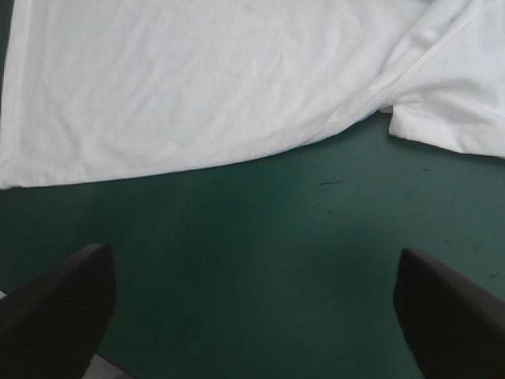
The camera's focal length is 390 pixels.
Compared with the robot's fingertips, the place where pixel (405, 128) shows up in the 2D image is higher.
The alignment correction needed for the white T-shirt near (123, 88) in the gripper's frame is 13.7 cm left and 0.8 cm up.
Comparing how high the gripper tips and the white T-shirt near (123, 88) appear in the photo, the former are lower.
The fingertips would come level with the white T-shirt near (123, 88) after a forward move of 31.3 cm.
